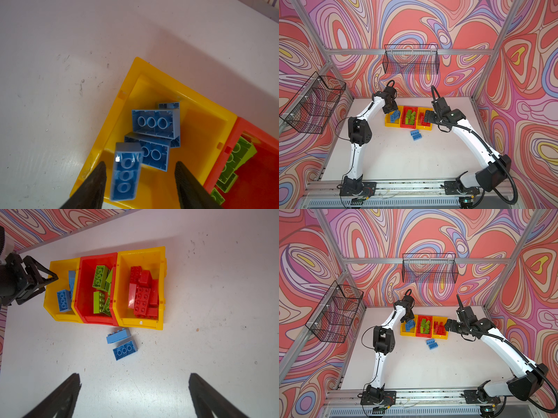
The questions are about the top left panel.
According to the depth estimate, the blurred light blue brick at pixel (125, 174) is 119 mm from the camera.
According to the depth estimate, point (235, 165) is 165 mm from the camera.
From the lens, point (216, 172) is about 127 mm away.
